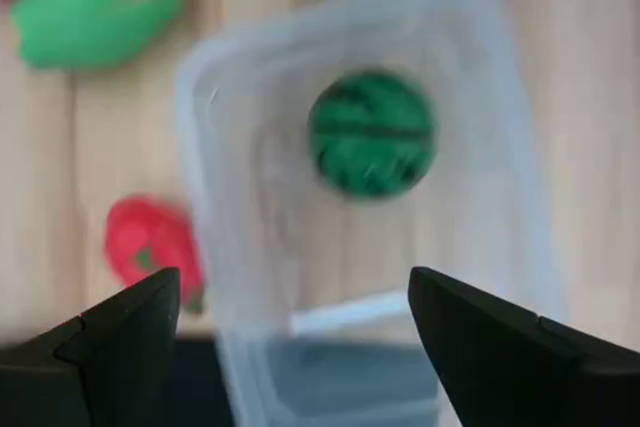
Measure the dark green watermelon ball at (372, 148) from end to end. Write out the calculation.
Physical span ≈ 5.4 cm
Edges: (369, 71), (375, 197)
Span in the image = √((375 − 369)² + (197 − 71)²) = 126 px
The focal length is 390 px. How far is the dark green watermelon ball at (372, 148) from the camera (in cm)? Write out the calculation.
Distance from the camera = focal length × physical span / span in the image = 390 × 5.4 / 126 = 16.7 cm
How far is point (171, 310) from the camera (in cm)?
9.4
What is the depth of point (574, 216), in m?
0.213
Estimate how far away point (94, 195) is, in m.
0.238
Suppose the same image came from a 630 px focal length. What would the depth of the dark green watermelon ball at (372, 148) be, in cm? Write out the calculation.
Distance from the camera = focal length × physical span / span in the image = 630 × 5.4 / 126 = 27.0 cm
